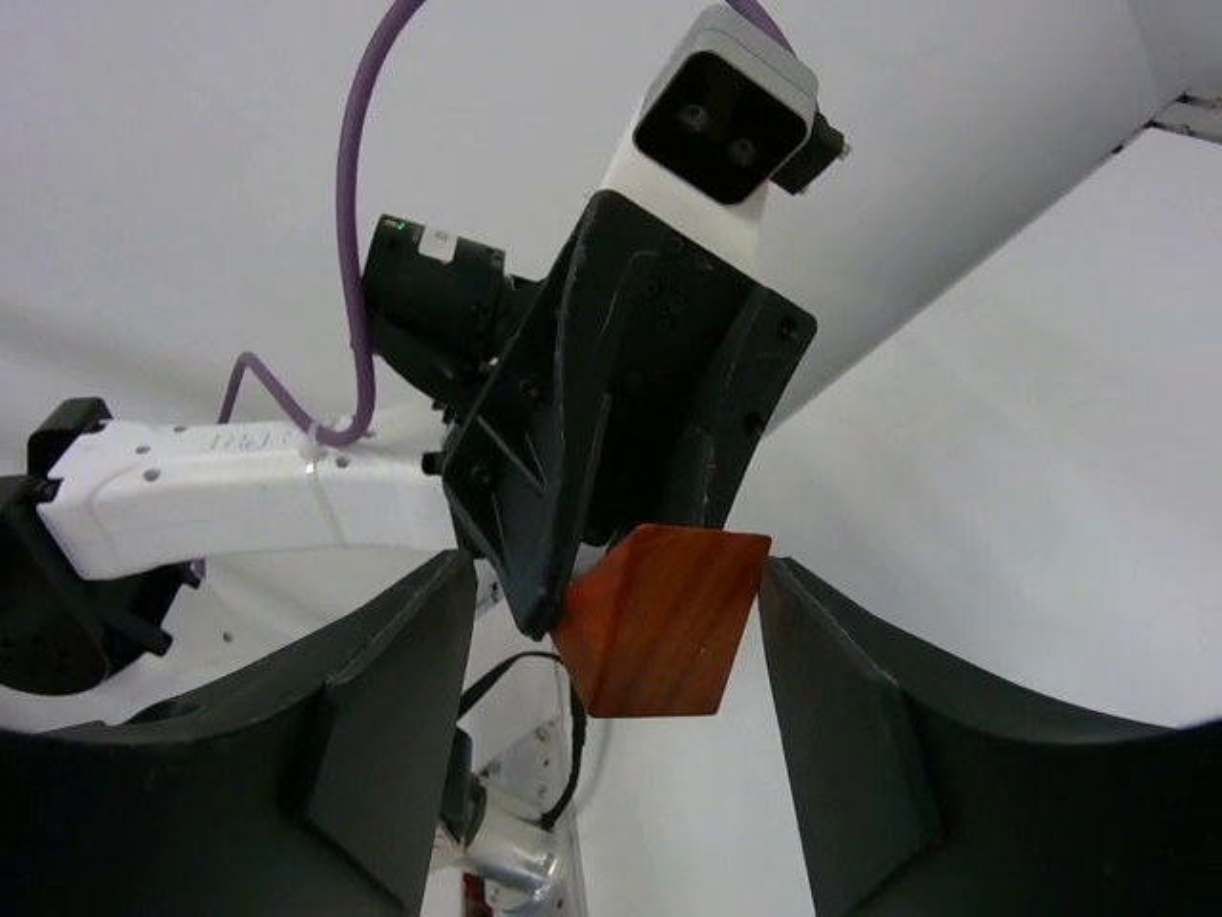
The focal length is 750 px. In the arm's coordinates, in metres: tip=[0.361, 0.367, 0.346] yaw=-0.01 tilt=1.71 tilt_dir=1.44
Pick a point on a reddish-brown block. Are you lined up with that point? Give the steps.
Reddish-brown block: at (646, 639)
Spot straight below the gripper: (610, 576)
Error right in the picture ≈ 0.000 m
Error up in the picture ≈ -0.010 m
Picture right, in the arm's axes = (cos(yaw), sin(yaw)) = (cos(-0.01), sin(-0.01)) = (1.000, -0.010)
Picture up, in the arm's axes = (-sin(yaw), cos(yaw)) = (0.010, 1.000)
Move = error right × picture right + error up × picture up = 0.000 × (1.000, -0.010) + (-0.010) × (0.010, 1.000) = (0.000, -0.010) m
Target = tip + move = (0.361, 0.367) + (0.000, -0.010) = (0.361, 0.357) m
Distance to move = √(0.000² + (-0.010)²) = 0.010 m
Lined up (within 0.02 m)? 0.010 < 0.02, so yes
